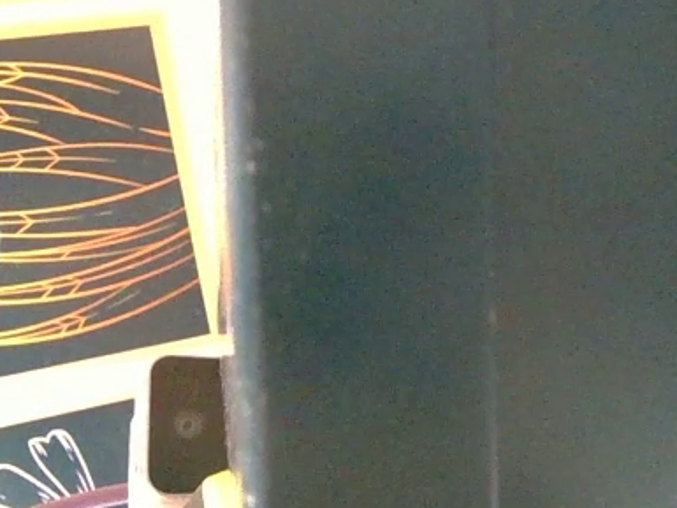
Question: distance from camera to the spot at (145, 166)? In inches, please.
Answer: About 27.1 in.

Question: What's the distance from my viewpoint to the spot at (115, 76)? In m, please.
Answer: About 0.697 m.

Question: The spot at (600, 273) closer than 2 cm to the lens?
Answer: Nope.

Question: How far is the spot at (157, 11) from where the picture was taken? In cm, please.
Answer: About 71.2 cm.

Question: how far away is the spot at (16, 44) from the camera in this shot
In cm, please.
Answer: About 69.0 cm.

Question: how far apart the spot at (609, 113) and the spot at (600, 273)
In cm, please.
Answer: About 1.2 cm.

